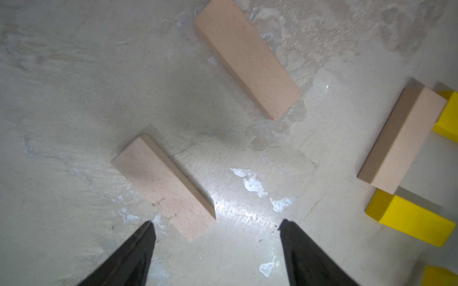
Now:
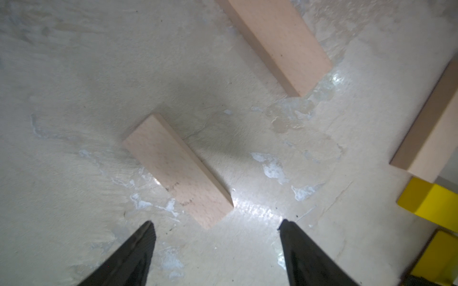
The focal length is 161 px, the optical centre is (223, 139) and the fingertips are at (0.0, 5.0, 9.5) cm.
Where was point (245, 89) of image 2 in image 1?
[225, 112]
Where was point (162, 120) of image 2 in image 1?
[149, 141]
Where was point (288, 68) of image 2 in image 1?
[262, 96]
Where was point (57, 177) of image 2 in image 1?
[47, 194]
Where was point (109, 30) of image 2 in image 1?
[100, 59]
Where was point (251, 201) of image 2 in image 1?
[233, 213]
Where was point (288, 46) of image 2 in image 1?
[262, 77]
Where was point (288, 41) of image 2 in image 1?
[261, 73]
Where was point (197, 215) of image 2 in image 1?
[182, 228]
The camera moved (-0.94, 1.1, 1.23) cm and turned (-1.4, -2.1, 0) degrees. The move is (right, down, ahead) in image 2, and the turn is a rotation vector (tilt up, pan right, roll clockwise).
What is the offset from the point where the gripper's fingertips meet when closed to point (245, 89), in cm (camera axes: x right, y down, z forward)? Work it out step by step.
Match in image 1: (225, 112)
Lens distortion: small
Without the rotation = (225, 112) rotated by (1.4, 2.1, 0) degrees = (231, 108)
Parallax in y = 108 − 89 = 19 px
Pixels from centre = 108 − 139 = -31 px
Depth = (focal length × move down − pixels from centre × move ahead) ÷ parallax = (161 × 1.1 − (-31) × 1.23) ÷ 19 = (177.1 − (-38.13)) ÷ 19 = 215.23 ÷ 19 = 11.3 cm
Right of the camera ≈ 1.5 cm
Down from the camera ≈ -3.3 cm
From the fingertips = (right, down, depth) − fingertips = (1.5, -3.3, 11.3) − (0.0, 5.0, 9.5) = (1.5, -8.3, 1.8) cm
Would closing now pinch that exact spot? no
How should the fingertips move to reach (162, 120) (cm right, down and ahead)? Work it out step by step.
Match in image 1: (149, 141)
Lens distortion: small, but non-square pixels can throw off triangulation
Estimated depth ≈ 11.5 cm
Right of the camera = (x − centre x) × depth ÷ focal length = (162 − 223) × 11.5 ÷ 161 = -4.4 cm
Down from the camera = (y − centre y) × depth ÷ focal length = (120 − 139) × 11.5 ÷ 161 = -1.4 cm
From the fingertips = (right, down, depth) − fingertips = (-4.4, -1.4, 11.5) − (0.0, 5.0, 9.5) = (-4.4, -6.4, 2.0) cm
Would closing now pinch that exact spot? no
